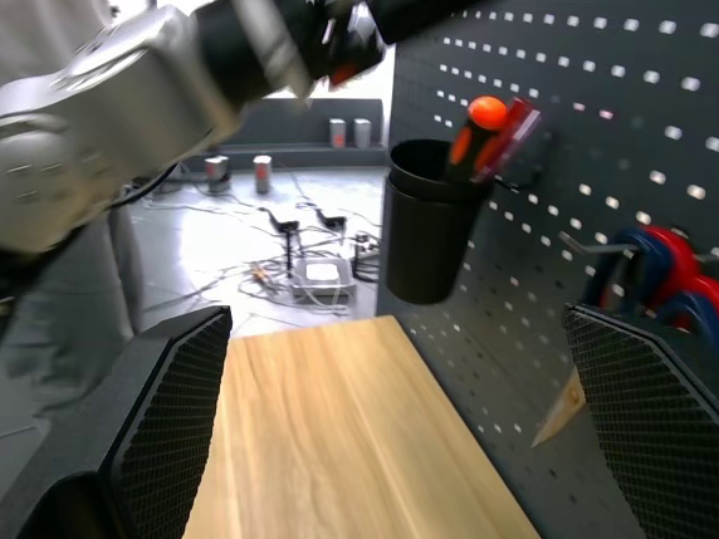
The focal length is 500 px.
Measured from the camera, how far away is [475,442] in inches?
19.02

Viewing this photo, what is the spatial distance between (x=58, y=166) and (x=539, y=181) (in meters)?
0.292

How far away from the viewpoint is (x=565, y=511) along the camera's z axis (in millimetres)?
373

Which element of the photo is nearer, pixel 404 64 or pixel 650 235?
pixel 650 235

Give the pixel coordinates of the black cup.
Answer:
[431,219]

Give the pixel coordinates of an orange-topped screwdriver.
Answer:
(478, 125)

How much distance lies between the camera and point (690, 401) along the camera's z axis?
0.227 ft

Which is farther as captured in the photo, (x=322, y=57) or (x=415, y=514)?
(x=415, y=514)

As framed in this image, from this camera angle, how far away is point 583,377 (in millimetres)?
101

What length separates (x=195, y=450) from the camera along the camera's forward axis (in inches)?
3.16

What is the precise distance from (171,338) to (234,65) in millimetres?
145

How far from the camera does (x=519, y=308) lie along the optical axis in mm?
395

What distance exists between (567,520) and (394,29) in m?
0.361

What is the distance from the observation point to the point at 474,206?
1.132 ft

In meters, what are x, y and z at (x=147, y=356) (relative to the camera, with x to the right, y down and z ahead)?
(-0.032, 0.013, 0.075)

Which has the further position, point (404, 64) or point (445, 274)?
point (404, 64)

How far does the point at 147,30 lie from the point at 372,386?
44.3 cm

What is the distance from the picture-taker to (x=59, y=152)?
185mm

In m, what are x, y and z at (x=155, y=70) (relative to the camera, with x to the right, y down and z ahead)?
(-0.075, -0.073, 0.181)
